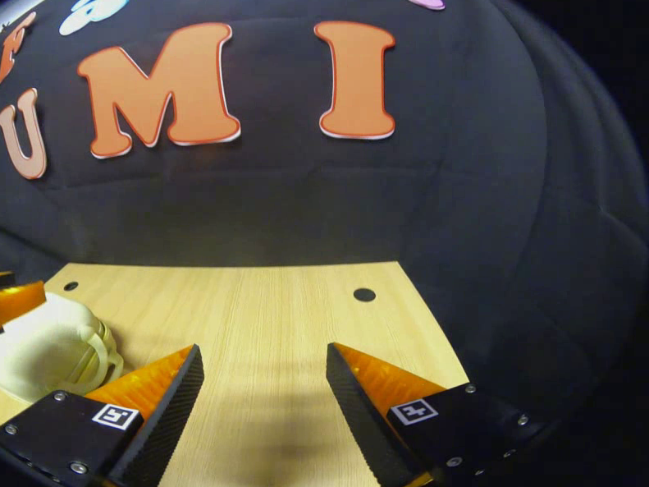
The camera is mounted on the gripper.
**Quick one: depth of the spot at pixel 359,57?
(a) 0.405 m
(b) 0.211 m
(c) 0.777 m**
a

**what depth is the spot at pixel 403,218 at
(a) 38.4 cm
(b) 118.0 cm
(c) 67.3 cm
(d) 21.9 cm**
c

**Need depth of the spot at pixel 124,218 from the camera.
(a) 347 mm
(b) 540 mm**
b

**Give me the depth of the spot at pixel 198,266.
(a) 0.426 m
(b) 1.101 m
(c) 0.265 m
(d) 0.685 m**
d

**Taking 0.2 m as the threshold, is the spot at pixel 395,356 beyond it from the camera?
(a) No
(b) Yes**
b

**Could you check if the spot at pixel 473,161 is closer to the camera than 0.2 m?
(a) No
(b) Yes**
a

